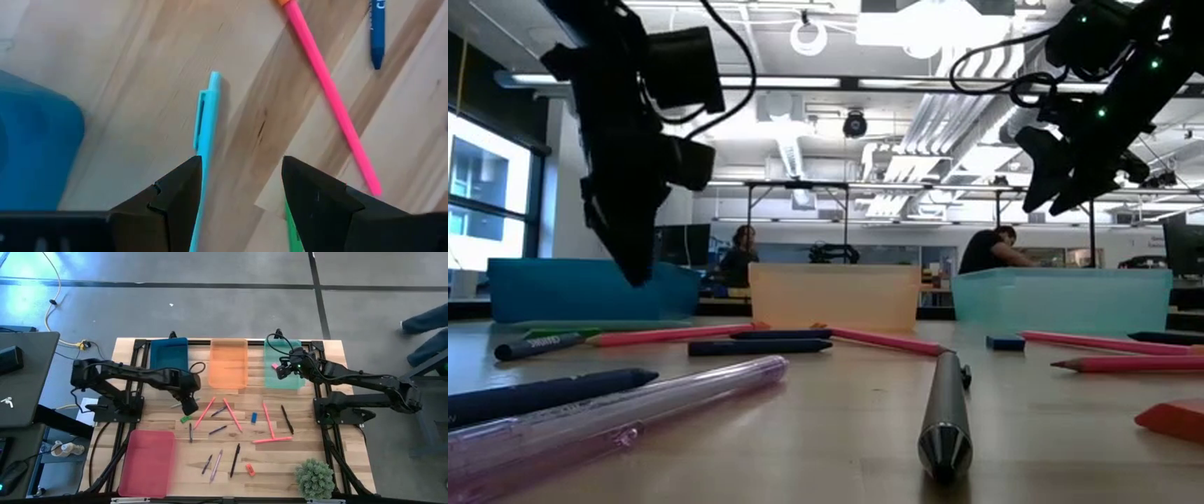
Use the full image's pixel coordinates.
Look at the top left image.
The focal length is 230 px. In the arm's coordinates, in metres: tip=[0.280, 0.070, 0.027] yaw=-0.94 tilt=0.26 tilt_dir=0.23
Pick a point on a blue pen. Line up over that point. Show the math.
Blue pen: pixel (203, 140)
Spot straight below the gripper: (234, 149)
Gap right in the image ≈ -0.020 m
Gap up in the image ≈ 0.008 m
Image right, in the arm's axes = (cos(yaw), sin(yaw)) = (cos(-0.94), sin(-0.94)) = (0.590, -0.808)
Image up, in the arm's axes = (-sin(yaw), cos(yaw)) = (0.808, 0.590)
Move = gap right * image right + gap up * image up = -0.020 * (0.590, -0.808) + 0.008 * (0.808, 0.590) = (-0.005, 0.021) m
Goal = tip + move = (0.280, 0.070) + (-0.005, 0.021) = (0.275, 0.091) m
Distance to move = sqrt((-0.005)^2 + 0.021^2) = 0.022 m
Lined up before the move (within 0.02 m)? 0.022 >= 0.02, so no
